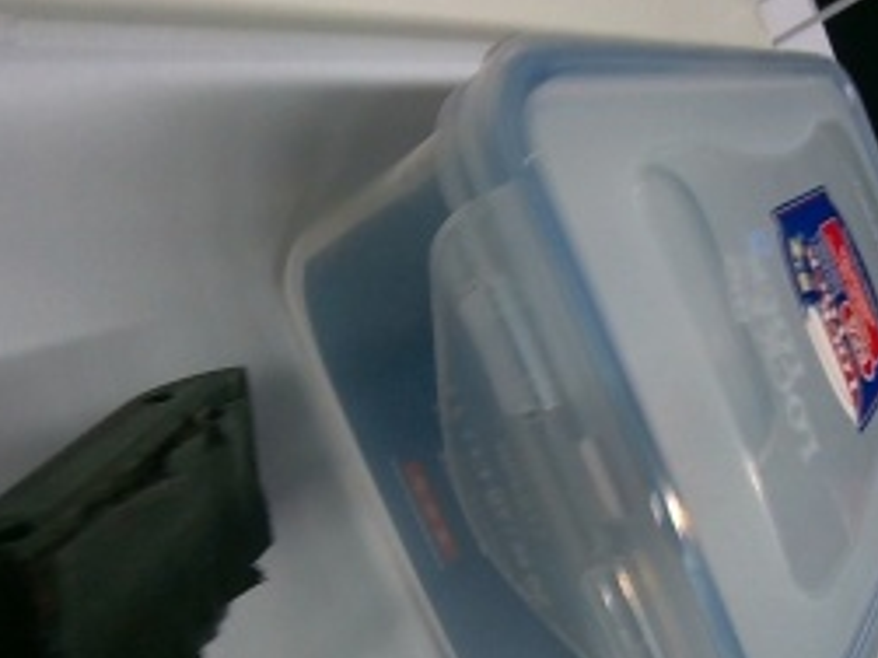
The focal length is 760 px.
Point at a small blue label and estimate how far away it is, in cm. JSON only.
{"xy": [823, 260], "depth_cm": 17.9}
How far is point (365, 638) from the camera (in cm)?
13.9
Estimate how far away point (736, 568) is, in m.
0.117
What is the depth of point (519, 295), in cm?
9.9
